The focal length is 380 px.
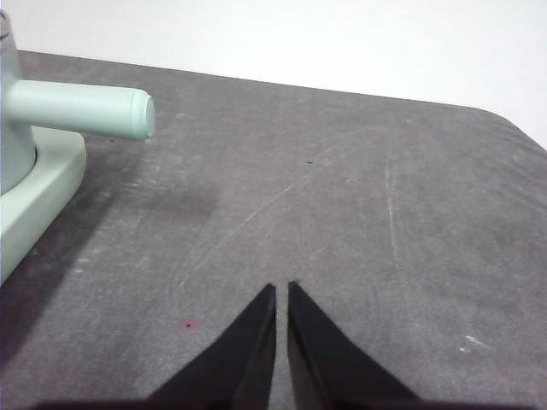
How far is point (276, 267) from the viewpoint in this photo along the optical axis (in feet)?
0.990

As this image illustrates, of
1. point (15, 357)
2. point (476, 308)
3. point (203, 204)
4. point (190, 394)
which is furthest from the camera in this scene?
point (203, 204)

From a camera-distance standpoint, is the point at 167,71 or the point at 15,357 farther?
the point at 167,71

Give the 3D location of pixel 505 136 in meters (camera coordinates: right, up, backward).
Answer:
(0.368, 0.111, -0.634)

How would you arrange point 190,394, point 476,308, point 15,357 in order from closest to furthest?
point 190,394 → point 15,357 → point 476,308

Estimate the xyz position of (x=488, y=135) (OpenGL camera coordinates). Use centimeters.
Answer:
(33.6, 11.1, -62.6)

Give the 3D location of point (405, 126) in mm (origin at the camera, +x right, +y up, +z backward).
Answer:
(196, 121, -605)

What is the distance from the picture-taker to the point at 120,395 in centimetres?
20.5

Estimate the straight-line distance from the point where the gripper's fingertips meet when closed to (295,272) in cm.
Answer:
17.9

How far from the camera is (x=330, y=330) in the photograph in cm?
8.9

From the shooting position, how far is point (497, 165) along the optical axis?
0.529 metres

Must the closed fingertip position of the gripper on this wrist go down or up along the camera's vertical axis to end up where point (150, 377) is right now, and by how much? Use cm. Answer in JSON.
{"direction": "down", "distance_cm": 6.7}

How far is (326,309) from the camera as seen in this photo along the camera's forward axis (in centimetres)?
27.4

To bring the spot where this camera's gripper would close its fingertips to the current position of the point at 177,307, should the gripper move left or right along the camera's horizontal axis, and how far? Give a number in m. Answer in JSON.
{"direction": "left", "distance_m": 0.069}

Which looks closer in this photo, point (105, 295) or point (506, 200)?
point (105, 295)

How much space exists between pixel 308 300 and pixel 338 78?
2.141 ft

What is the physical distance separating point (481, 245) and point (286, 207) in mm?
188

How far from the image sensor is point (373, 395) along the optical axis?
0.216ft

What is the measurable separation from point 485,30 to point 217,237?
0.617 meters

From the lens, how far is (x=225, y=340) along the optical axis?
0.086 meters

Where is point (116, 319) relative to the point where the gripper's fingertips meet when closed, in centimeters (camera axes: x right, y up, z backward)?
(-10.4, -4.3, -12.0)

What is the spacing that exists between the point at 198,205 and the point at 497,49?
0.620 m

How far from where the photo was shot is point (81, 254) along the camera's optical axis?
28.4 centimetres

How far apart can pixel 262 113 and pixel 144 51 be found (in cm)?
26.4

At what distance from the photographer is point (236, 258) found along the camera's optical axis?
0.995ft

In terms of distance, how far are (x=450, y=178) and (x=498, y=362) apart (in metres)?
0.266

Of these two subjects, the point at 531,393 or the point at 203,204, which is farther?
the point at 203,204
